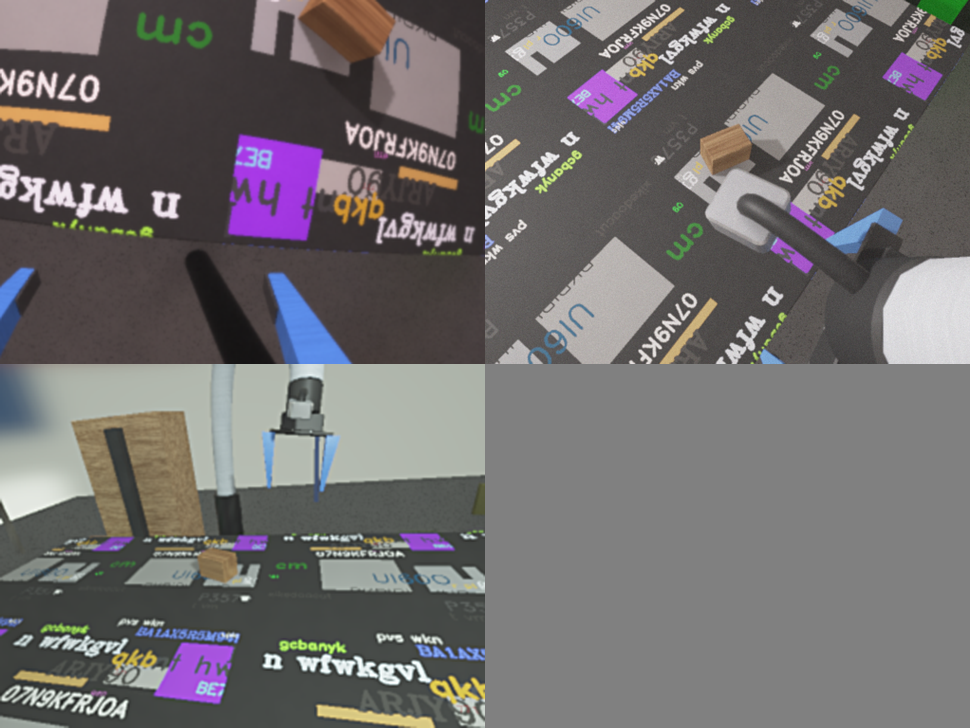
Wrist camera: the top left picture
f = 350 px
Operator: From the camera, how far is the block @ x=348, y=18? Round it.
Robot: 21 cm.
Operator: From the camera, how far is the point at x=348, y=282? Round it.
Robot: 137 cm.
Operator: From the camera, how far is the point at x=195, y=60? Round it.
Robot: 23 cm.
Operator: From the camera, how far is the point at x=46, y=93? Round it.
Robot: 20 cm.
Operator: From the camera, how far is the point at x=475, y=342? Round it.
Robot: 182 cm.
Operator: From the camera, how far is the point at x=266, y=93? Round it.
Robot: 24 cm.
